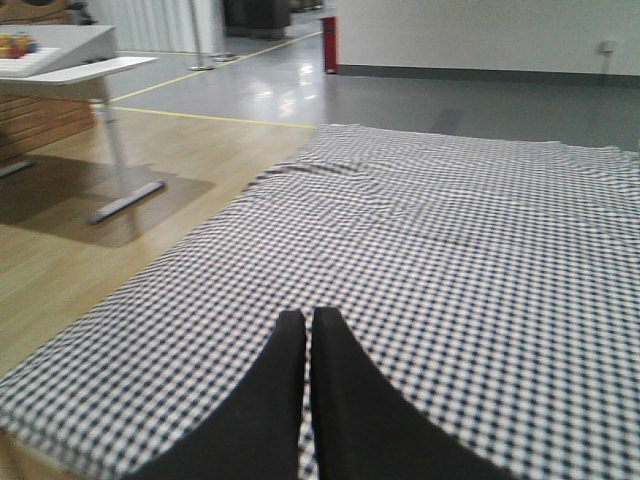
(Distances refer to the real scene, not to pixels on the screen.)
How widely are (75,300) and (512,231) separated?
58.03 inches

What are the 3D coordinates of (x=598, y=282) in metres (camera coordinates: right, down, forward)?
(0.519, 0.114, 0.899)

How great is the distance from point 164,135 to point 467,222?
280.9 centimetres

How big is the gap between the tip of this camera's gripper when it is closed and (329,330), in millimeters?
19

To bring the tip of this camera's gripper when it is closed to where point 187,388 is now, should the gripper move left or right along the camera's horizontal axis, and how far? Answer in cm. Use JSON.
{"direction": "left", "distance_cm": 17.4}

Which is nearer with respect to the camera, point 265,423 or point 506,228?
point 265,423

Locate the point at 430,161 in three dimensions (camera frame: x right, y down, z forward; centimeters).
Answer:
(36.0, -17.0, 147.4)

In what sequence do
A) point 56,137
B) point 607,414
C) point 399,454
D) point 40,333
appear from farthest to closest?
point 56,137, point 40,333, point 607,414, point 399,454

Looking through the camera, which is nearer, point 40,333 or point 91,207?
point 40,333

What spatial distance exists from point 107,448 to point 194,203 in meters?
1.889

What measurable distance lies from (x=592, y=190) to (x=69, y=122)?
3.442 m

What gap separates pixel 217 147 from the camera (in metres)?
3.209

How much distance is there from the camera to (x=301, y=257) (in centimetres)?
101.2

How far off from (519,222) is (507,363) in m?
0.473

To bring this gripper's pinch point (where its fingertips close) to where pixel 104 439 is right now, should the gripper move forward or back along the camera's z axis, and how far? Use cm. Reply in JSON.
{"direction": "forward", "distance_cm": 52.5}

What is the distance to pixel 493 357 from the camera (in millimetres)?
736

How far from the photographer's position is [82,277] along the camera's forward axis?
190.8cm

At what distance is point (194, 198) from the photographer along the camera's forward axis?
99.37 inches

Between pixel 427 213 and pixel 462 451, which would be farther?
pixel 427 213

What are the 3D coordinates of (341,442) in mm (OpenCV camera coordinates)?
(4, 30, 66)

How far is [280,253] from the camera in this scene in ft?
3.387

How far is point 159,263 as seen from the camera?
3.442ft

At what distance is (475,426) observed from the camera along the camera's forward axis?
63.6 centimetres

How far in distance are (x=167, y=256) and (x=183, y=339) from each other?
0.990ft

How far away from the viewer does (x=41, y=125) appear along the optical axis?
3.387 m

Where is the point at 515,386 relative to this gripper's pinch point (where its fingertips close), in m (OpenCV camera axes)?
(0.282, 0.200, 0.566)

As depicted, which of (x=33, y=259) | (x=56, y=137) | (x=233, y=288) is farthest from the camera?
(x=56, y=137)
